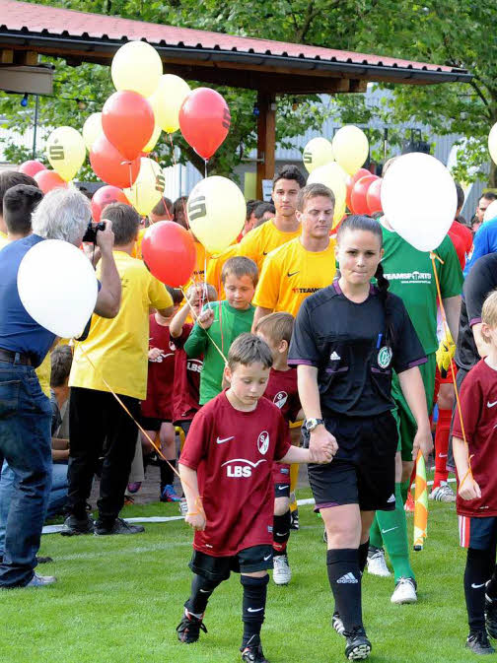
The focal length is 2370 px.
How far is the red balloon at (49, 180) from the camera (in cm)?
2304.7
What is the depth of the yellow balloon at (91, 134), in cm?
2382.8
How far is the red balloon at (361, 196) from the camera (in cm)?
2259.4
